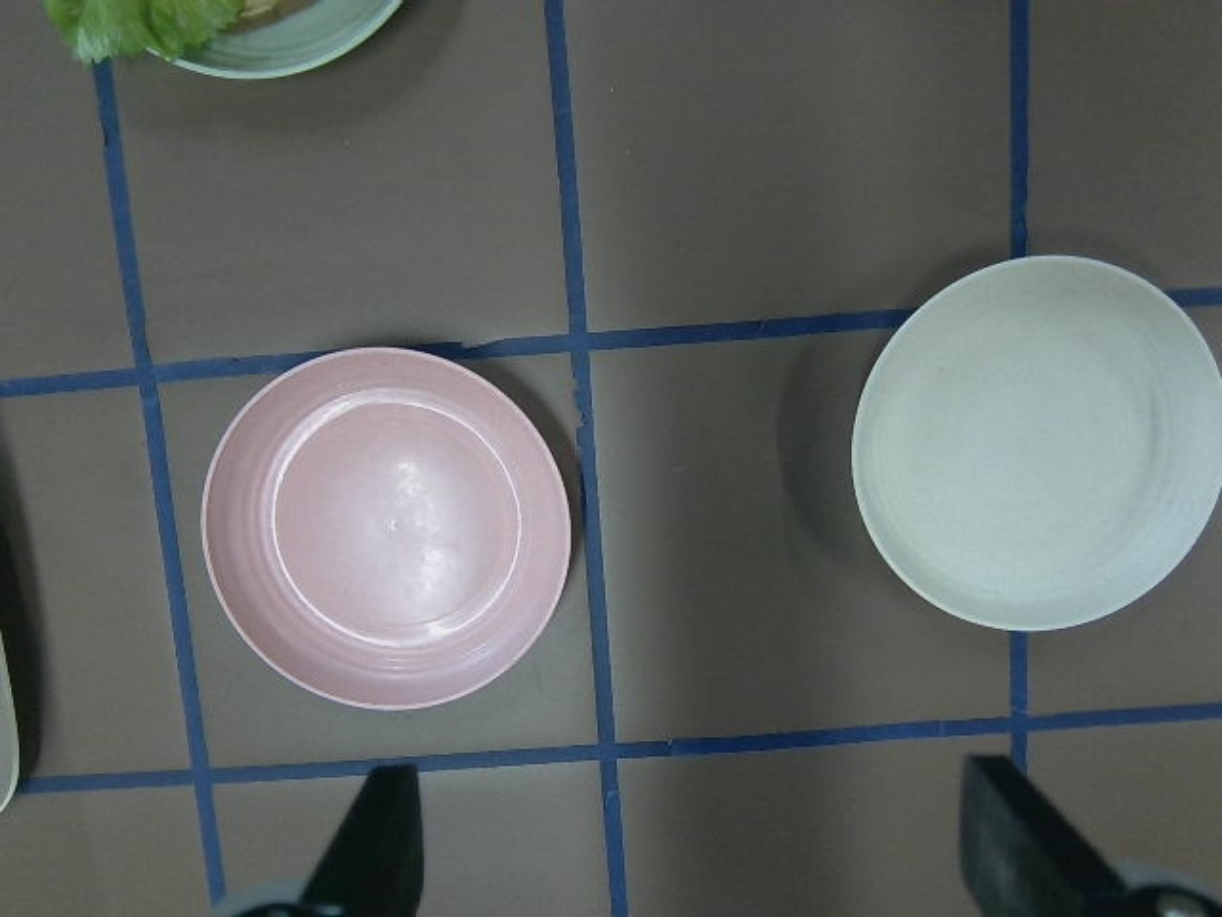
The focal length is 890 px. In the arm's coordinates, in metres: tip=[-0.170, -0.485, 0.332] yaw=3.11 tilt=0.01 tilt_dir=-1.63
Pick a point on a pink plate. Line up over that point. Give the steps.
Pink plate: at (388, 507)
Where the gripper would land: (642, 503)
Error right in the picture ≈ -0.144 m
Error up in the picture ≈ 0.000 m
Picture right, in the arm's axes = (cos(yaw), sin(yaw)) = (cos(3.11), sin(3.11)) = (-1.000, 0.032)
Picture up, in the arm's axes = (-sin(yaw), cos(yaw)) = (-0.032, -1.000)
Move = error right · picture right + error up · picture up = -0.144 · (-1.000, 0.032) + 0.000 · (-0.032, -1.000) = (0.144, -0.005) m
Target = tip + move = (-0.170, -0.485) + (0.144, -0.005) = (-0.026, -0.490) m
Distance to move = √(0.144² + (-0.005)²) = 0.144 m
Already lined up (within 0.02 m)? 0.144 ≥ 0.02, so no
